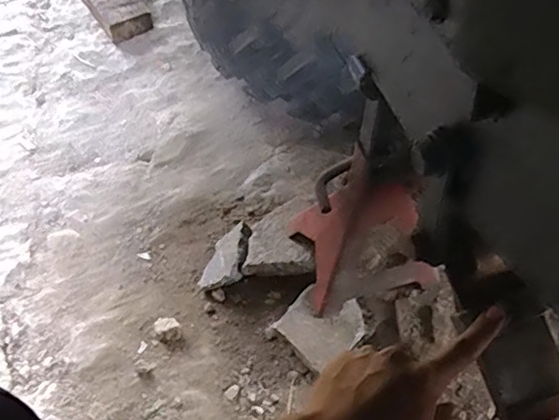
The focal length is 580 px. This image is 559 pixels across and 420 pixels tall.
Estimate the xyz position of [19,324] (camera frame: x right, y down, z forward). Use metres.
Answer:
(-0.380, 0.168, 0.840)

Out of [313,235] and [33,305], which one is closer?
[313,235]

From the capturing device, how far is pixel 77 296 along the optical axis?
873 millimetres

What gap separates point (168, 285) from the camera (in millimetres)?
875

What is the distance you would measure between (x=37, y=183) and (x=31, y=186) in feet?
0.04

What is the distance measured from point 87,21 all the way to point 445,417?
114.5 centimetres

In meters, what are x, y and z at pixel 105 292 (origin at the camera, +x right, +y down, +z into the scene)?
(-0.264, 0.126, 0.875)

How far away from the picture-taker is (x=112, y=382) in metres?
0.78

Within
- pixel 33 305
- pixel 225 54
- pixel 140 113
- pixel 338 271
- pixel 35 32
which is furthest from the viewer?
pixel 35 32

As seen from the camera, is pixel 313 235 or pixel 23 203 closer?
pixel 313 235

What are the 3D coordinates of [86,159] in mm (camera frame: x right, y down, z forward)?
(-347, -90, 1036)

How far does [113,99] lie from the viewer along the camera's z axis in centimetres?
112.5

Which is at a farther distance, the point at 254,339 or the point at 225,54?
the point at 225,54

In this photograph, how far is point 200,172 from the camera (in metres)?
1.00

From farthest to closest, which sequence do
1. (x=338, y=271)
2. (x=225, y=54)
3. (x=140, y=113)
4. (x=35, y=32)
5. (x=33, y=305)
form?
(x=35, y=32) > (x=140, y=113) > (x=225, y=54) > (x=33, y=305) > (x=338, y=271)

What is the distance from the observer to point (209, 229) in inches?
36.46

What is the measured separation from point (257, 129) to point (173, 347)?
0.43 meters

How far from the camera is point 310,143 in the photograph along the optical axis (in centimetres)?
100.8

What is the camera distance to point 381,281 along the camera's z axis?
769 mm

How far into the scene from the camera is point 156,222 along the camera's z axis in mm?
940

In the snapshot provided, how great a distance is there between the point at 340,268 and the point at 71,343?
0.40 metres

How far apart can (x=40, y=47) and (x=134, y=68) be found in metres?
0.23

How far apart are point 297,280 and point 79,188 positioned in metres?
0.43
